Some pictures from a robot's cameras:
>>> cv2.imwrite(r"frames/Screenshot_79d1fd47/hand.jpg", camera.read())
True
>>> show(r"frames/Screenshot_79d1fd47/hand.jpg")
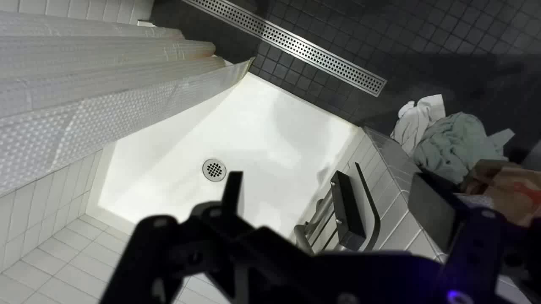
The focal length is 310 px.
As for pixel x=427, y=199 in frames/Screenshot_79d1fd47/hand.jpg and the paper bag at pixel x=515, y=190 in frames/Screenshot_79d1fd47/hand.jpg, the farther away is the paper bag at pixel x=515, y=190 in frames/Screenshot_79d1fd47/hand.jpg.
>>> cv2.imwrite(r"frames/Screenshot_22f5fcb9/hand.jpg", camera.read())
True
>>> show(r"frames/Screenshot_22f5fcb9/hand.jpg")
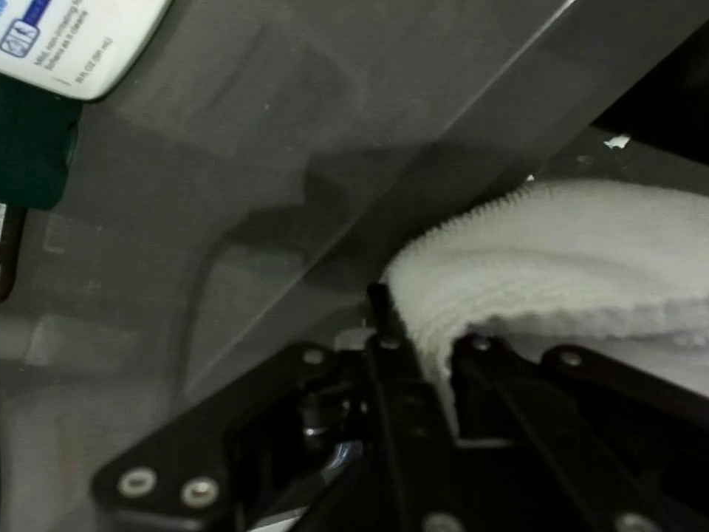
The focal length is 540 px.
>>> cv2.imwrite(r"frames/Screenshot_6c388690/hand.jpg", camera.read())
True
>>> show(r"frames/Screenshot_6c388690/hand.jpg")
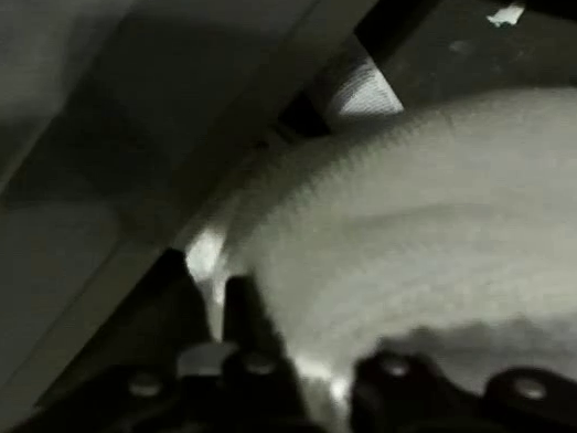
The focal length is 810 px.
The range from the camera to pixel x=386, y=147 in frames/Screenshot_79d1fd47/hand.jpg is 108 cm.
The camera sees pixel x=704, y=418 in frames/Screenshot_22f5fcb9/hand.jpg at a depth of 11 cm.
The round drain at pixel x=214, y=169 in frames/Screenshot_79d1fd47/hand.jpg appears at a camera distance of 147 cm.
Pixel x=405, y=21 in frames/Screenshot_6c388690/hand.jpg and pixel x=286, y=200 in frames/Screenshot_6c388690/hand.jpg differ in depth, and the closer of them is pixel x=286, y=200 in frames/Screenshot_6c388690/hand.jpg.
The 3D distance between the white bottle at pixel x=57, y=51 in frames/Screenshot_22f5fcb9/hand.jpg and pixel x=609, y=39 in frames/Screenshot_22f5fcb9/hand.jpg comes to 21 cm.
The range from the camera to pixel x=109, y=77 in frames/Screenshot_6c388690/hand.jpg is 13 cm.
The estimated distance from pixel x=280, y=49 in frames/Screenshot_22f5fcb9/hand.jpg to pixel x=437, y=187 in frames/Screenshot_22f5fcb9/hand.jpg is 8 cm.
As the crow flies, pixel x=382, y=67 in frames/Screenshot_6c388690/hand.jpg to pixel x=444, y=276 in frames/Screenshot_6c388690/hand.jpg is 29 cm.
